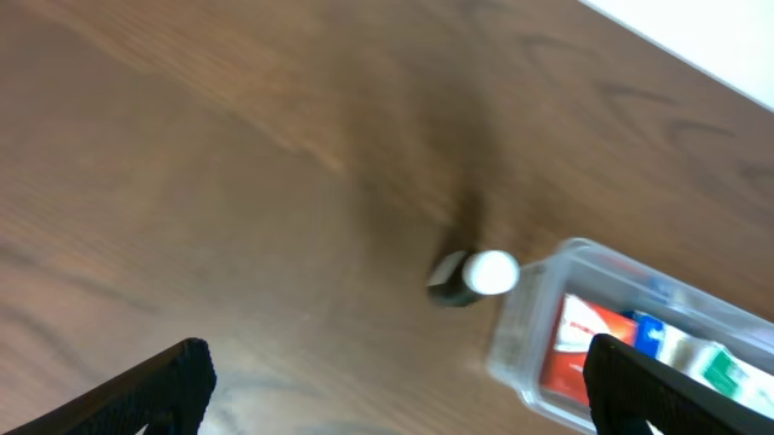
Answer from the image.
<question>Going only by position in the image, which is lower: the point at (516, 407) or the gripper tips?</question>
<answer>The point at (516, 407).</answer>
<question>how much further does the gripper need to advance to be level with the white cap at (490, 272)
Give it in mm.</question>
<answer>154 millimeters.</answer>
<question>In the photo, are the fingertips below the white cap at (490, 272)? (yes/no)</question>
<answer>Yes.</answer>
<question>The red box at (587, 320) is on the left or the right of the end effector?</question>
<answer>Right.</answer>
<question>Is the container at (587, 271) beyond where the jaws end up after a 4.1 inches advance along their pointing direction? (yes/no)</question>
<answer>Yes.</answer>
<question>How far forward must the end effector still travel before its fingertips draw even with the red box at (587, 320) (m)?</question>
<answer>0.203 meters.</answer>
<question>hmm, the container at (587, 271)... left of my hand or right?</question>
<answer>Right.</answer>
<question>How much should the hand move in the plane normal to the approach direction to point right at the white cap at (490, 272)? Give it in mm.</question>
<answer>Right: 69 millimeters / down: 79 millimeters.</answer>
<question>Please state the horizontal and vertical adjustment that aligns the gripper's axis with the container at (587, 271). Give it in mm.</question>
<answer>Right: 169 millimeters / down: 117 millimeters.</answer>
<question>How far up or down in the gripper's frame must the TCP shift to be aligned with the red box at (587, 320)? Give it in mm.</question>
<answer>Down: 164 millimeters.</answer>
